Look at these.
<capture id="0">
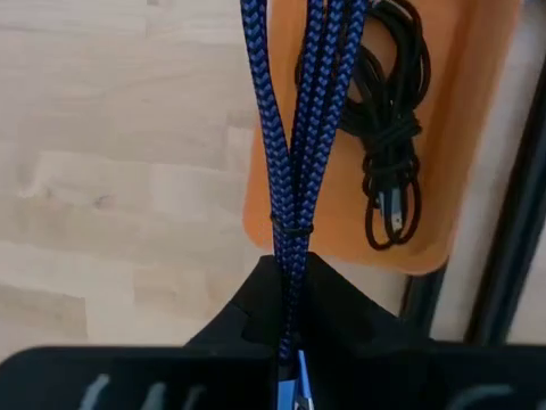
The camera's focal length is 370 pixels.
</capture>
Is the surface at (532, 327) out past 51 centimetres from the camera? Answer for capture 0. no
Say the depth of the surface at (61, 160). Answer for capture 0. about 30.5 centimetres
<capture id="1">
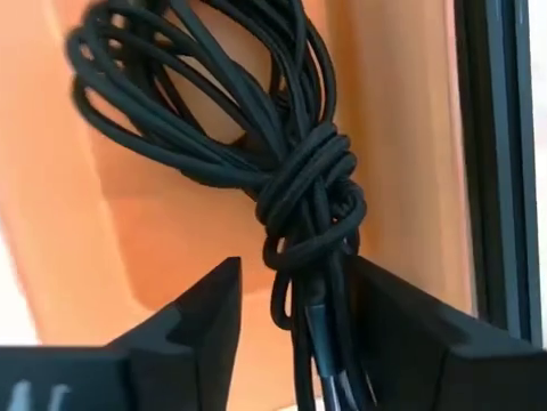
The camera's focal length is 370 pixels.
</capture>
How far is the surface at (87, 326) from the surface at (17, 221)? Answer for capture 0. about 12.0 centimetres
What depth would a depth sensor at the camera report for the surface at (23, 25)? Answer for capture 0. about 27.8 centimetres
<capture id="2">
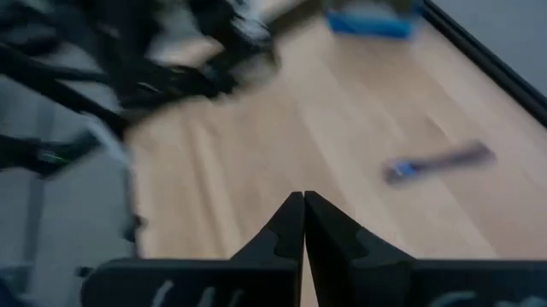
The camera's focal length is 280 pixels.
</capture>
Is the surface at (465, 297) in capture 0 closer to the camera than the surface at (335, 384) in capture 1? no
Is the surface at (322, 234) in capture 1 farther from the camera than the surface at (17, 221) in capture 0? no
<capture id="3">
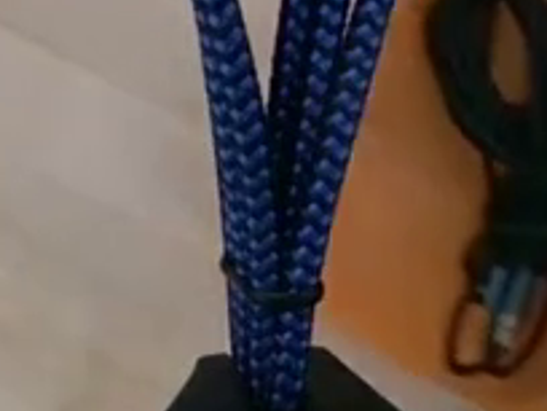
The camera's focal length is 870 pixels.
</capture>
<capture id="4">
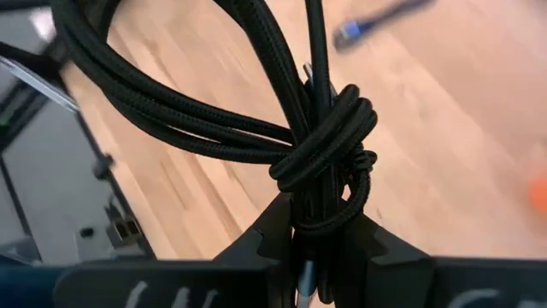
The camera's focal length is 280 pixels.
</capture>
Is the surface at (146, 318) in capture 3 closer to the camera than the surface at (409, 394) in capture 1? no
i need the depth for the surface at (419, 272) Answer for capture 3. about 35.4 centimetres
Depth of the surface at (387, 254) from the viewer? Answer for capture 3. about 35.4 centimetres
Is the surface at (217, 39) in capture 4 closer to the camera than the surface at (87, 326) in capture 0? no
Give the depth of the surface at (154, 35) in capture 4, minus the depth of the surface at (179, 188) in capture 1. 40.2 centimetres
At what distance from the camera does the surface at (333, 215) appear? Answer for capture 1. about 10.0 centimetres
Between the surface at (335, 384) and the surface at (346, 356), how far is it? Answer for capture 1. about 0.7 centimetres
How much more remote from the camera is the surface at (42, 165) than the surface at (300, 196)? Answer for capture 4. about 57.5 centimetres
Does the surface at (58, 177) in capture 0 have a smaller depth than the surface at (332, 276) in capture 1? no
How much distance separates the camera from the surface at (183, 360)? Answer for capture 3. about 36.5 centimetres
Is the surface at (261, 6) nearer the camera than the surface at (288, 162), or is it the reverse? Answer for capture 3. the surface at (288, 162)
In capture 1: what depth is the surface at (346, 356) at about 9.0 centimetres
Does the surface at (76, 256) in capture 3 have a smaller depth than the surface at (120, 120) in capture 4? yes
